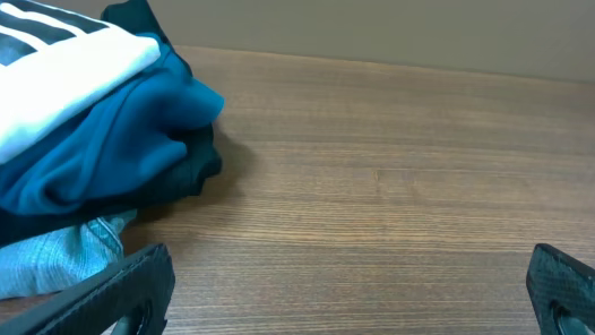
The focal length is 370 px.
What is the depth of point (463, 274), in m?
0.296
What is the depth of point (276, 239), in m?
0.302
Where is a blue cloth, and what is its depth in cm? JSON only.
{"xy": [110, 148], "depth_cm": 23.5}
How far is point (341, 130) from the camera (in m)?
0.443
